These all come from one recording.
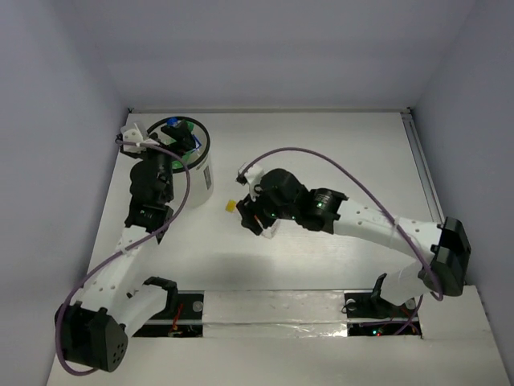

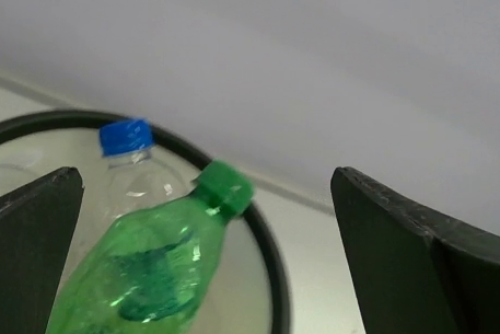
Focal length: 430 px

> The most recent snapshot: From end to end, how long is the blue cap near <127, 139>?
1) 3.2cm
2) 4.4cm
1) 3.2cm
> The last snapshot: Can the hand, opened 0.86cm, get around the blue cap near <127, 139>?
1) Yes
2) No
2) No
